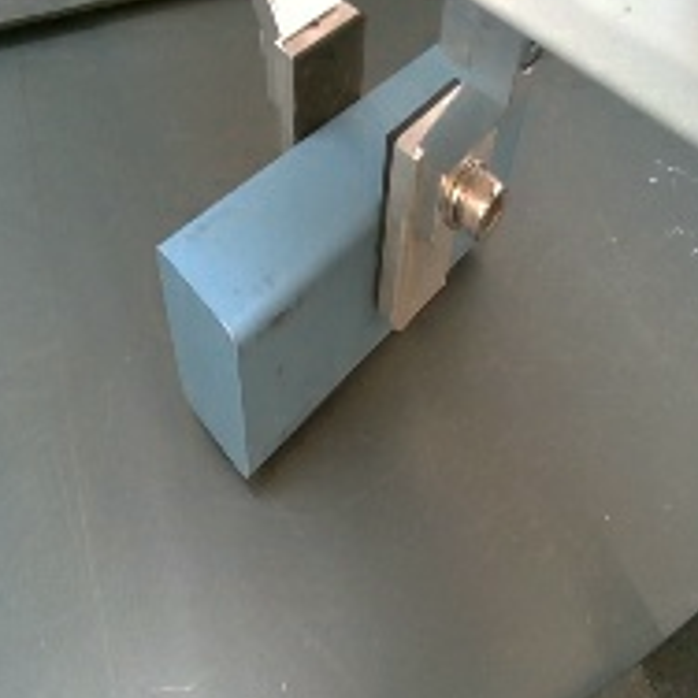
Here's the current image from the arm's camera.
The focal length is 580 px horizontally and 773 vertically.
Prompt: In terms of distance to the camera, which is greater: the point at (79, 57) or the point at (328, 9)?
Response: The point at (79, 57)

Prompt: How far would I have to move to get from the point at (306, 491) to the point at (220, 462) in a straight line? Round it.
Response: Approximately 2 centimetres

Prompt: Which of the point at (135, 128) and the point at (421, 243) is the camera farther from?
Response: The point at (135, 128)

Prompt: Let me know the depth of the point at (220, 462). Round it.
Response: Approximately 14 centimetres

Prompt: What's the distance to the point at (306, 491) from the camera position? Round it.
Response: Approximately 14 centimetres

Prompt: how far away is the point at (376, 662) from the camera in this shot
Round it.
Response: Approximately 12 centimetres

Prompt: The point at (135, 128) is how far from the point at (376, 662)? Round it.
Response: Approximately 17 centimetres

